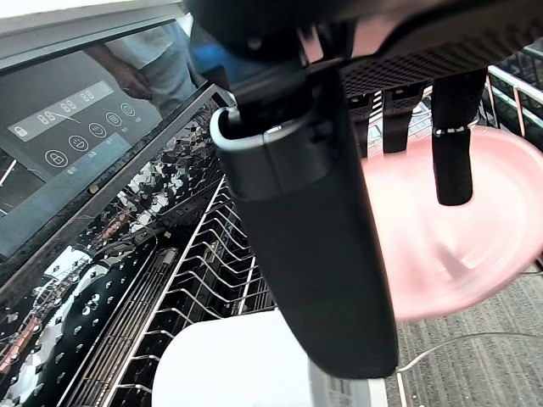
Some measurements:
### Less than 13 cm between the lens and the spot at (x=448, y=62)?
yes

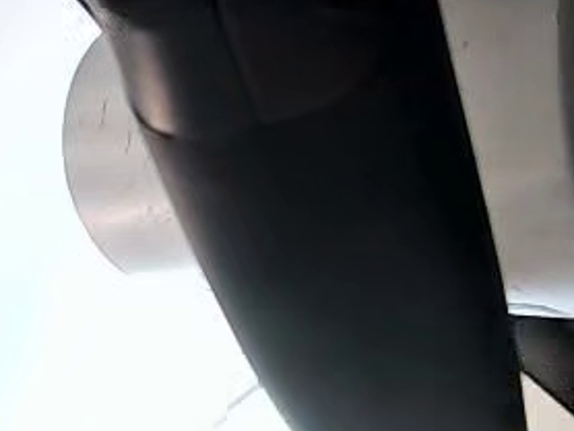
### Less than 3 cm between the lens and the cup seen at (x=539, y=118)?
no

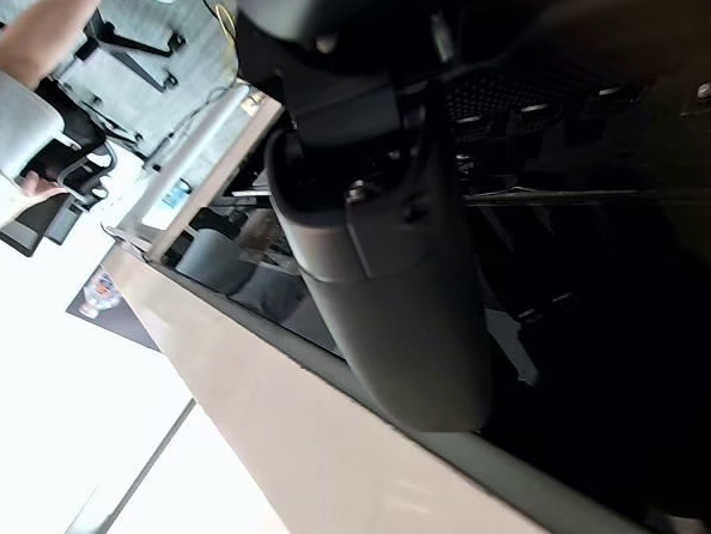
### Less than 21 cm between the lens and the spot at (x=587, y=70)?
yes

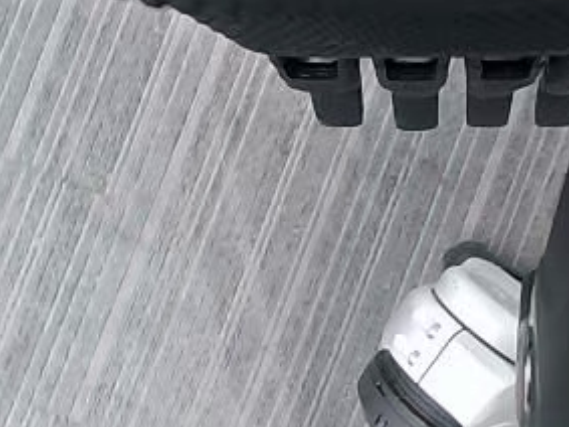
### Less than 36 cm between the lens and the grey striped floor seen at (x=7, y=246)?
no

